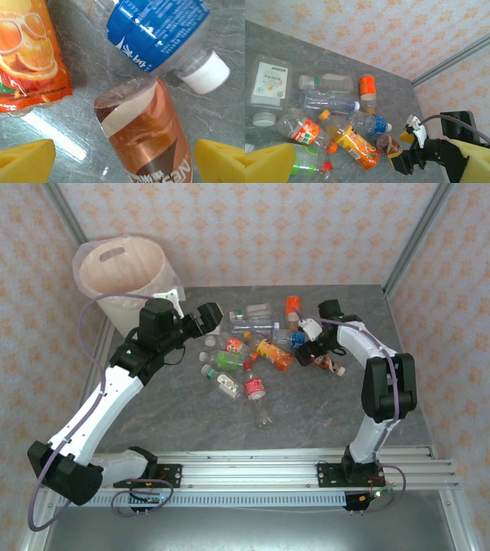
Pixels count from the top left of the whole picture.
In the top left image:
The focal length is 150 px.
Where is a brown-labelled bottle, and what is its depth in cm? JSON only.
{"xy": [147, 133], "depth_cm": 9.3}
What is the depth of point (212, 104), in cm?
15.4
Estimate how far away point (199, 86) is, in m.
0.11
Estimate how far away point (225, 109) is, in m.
0.15
